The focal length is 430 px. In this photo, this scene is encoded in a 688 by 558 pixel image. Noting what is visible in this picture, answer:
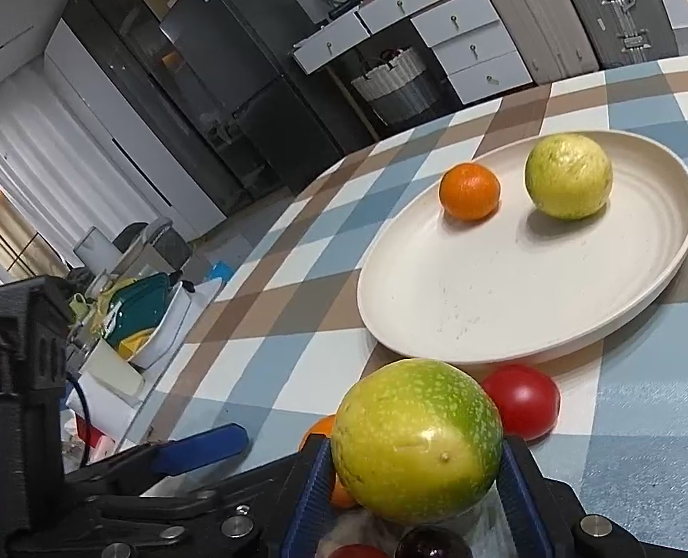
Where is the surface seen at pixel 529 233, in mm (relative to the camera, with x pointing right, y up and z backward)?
(109, 29, -238)

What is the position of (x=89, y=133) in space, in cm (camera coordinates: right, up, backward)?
(-237.5, 140.2, -326.4)

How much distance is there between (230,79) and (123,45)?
1311 millimetres

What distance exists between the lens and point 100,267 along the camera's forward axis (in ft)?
5.09

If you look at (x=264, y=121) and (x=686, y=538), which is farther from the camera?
(x=264, y=121)

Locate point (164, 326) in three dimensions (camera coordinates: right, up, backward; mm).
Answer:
(-382, -89, -846)

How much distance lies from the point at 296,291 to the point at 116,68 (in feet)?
12.13

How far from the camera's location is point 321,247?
1.410ft

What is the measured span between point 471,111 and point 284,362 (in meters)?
0.40

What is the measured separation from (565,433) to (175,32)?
10.233ft

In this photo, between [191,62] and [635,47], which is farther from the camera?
[191,62]

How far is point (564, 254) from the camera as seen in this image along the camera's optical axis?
0.21 m

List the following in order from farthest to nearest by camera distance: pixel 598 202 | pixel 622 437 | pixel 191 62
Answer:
pixel 191 62 → pixel 598 202 → pixel 622 437

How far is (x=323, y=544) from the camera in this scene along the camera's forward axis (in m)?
0.17

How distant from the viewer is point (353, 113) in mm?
2622

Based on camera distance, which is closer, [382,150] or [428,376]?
[428,376]

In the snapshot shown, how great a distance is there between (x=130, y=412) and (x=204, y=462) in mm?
622

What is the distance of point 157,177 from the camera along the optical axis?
353.2 centimetres

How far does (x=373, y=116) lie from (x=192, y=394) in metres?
2.48

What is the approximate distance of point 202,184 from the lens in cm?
362.0

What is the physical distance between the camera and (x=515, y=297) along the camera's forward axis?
208mm

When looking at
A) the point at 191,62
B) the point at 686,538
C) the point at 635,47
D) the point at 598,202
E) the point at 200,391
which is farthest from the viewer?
the point at 191,62

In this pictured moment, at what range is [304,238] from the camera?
1.596 ft
